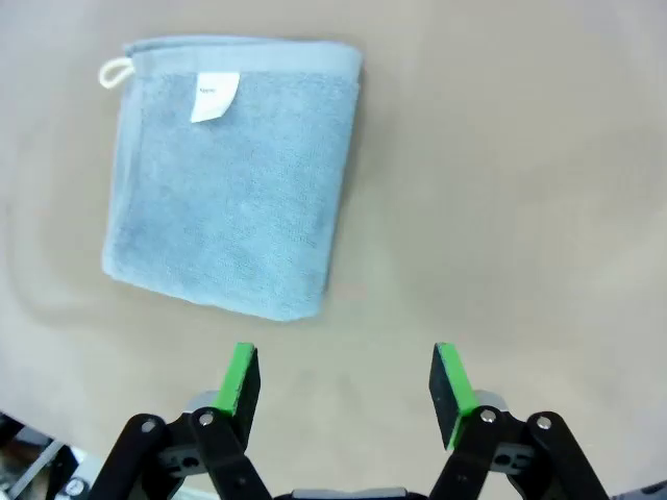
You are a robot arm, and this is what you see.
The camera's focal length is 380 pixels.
Q1. What's nearer the camera in this picture, the spot at 266,199 or the spot at 183,360? Answer in a sentence.
A1. The spot at 266,199 is closer.

Q2. Is it the spot at 189,47 or the spot at 329,424 that's closer to the camera? Answer in a sentence.
A2. It looks like the spot at 189,47 is nearer.

Q3. Find the distance between the towel at pixel 235,172 and the camera. Answer in a sentence.
A3. Its depth is about 23.4 cm.

Q4. Depth reading at the spot at 39,351? Answer in a sentence.
A4. I'd estimate 34.5 cm.

Q5. Identify whichever of the spot at 199,390 and the spot at 218,63 lies farther from the camera. Tell me briefly.
A5. Farther: the spot at 199,390

